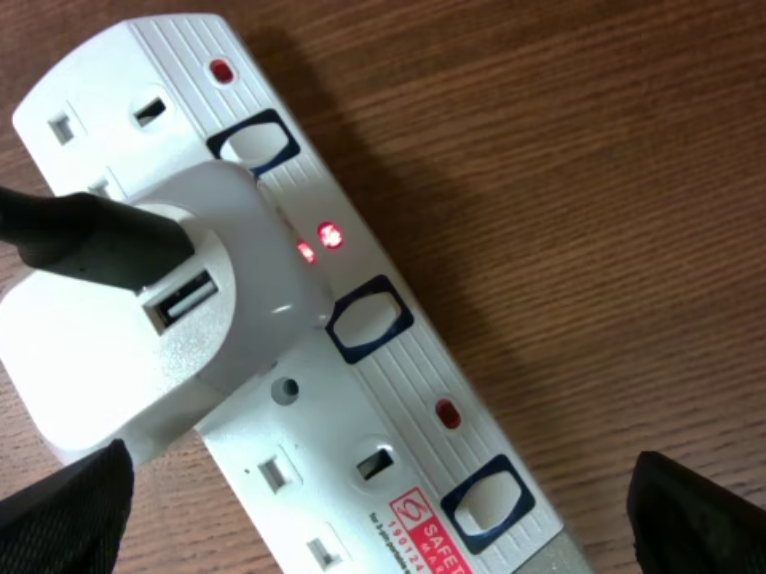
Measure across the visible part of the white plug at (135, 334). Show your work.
Real span ≈ 6.6 cm
Edge pixels: (29, 408), (289, 228)
Span in the image = √((289 - 29)² + (408 - 228)²) = 316 px
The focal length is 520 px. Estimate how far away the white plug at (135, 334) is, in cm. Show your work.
Depth = focal length × real span / span in the image = 520 × 6.6 / 316 = 10.9 cm
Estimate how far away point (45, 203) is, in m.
0.070
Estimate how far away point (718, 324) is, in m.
0.141
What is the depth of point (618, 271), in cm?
14.5
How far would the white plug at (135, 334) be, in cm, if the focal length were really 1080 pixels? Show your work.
Depth = focal length × real span / span in the image = 1080 × 6.6 / 316 = 22.6 cm
